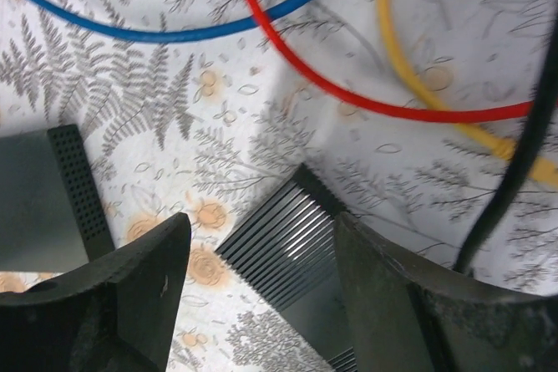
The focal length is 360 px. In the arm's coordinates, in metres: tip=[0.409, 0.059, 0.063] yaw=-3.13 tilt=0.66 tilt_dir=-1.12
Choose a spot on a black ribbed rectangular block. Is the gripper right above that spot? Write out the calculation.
Black ribbed rectangular block: pixel (5, 190)
Spot straight below the gripper: (283, 194)
Gap right in the image ≈ -0.198 m
Gap up in the image ≈ -0.019 m
Image right, in the arm's axes = (cos(yaw), sin(yaw)) = (cos(-3.13), sin(-3.13)) = (-1.000, -0.012)
Image up, in the arm's axes = (-sin(yaw), cos(yaw)) = (0.012, -1.000)
Move = gap right * image right + gap up * image up = -0.198 * (-1.000, -0.012) + (-0.019) * (0.012, -1.000) = (0.198, 0.021) m
New position = tip + move = (0.409, 0.059) + (0.198, 0.021) = (0.607, 0.080) m
Length of the move = sqrt(0.198^2 + 0.021^2) = 0.199 m
Lined up (within 0.02 m)? 0.199 >= 0.02, so no
